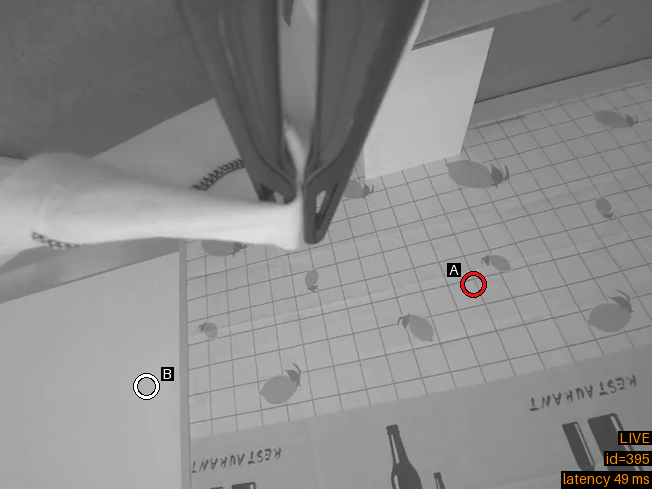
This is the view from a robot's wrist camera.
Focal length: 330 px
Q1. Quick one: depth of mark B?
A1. Roughly 83.4 cm.

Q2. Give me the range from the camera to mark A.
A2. Roughly 63.4 cm.

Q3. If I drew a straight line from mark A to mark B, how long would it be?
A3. Roughly 83.1 cm.

